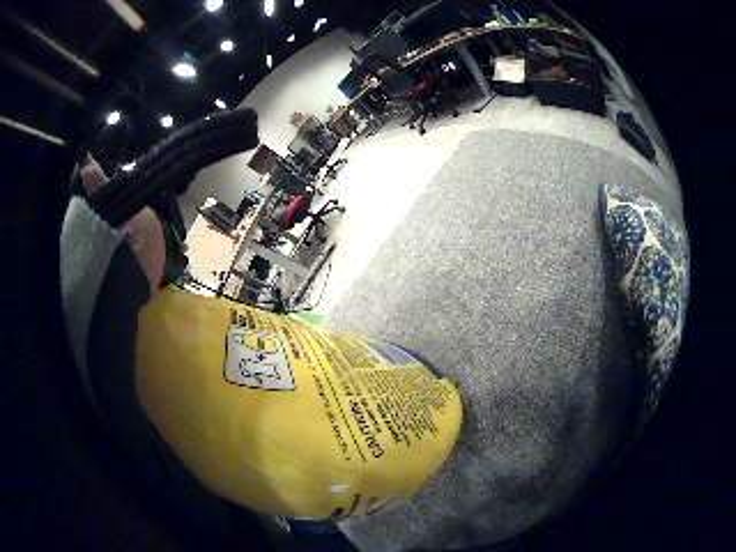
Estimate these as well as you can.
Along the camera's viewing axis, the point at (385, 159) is 1.83 meters out.
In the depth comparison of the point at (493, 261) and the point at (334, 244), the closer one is the point at (493, 261).
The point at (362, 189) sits 1.90 meters from the camera.
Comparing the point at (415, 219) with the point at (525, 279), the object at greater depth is the point at (415, 219).
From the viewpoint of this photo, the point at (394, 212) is 1.30 meters away.
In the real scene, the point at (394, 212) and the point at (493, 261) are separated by 1.27 meters, point to point.
